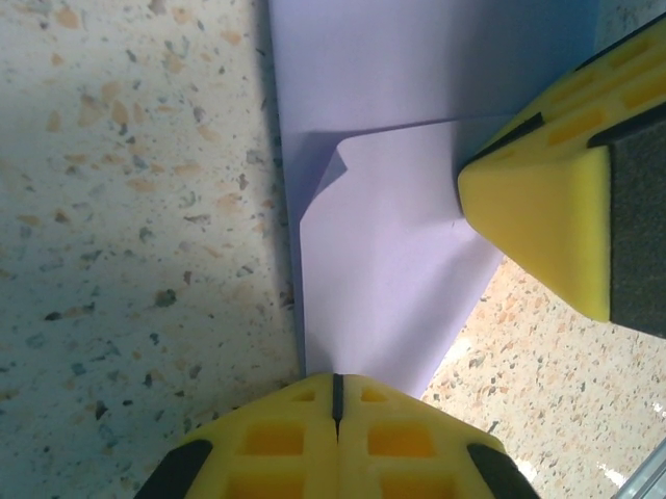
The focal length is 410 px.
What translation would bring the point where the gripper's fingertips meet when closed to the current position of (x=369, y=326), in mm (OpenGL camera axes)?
(7, 16, -2)

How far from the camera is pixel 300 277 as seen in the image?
0.084 meters

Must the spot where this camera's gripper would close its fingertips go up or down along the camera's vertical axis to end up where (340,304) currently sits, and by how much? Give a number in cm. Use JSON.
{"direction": "up", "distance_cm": 2.2}

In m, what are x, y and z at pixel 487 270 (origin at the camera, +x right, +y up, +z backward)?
(0.042, -0.006, -0.109)

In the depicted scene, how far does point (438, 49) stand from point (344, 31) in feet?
0.078

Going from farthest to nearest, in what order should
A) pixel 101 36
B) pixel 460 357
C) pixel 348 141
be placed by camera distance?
1. pixel 460 357
2. pixel 348 141
3. pixel 101 36

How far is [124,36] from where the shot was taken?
0.203ft

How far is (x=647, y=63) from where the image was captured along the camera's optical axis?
7.5cm

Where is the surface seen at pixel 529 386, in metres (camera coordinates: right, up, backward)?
(0.066, -0.046, -0.135)

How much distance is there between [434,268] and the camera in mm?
100

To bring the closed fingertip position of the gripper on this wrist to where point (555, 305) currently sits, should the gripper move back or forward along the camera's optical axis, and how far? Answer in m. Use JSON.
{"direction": "forward", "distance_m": 0.039}

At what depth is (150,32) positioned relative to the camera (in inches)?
2.49

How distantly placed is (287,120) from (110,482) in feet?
0.250

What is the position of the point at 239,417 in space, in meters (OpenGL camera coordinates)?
(-0.016, -0.029, -0.070)

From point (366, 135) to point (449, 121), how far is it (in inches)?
0.91

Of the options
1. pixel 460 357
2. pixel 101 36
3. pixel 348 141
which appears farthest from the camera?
pixel 460 357

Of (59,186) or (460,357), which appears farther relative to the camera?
(460,357)

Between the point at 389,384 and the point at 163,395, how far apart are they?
0.053 meters

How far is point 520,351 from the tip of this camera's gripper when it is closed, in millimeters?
68

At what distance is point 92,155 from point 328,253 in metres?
0.046

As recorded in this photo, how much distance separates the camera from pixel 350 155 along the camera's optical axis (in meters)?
0.083

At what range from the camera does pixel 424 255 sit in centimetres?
9.8

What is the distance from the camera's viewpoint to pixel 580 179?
6.5cm

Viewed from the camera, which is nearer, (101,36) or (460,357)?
(101,36)

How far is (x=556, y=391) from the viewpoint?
14.4cm

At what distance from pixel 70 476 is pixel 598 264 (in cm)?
10.2

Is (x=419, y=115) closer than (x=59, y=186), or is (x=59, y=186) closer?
(x=59, y=186)
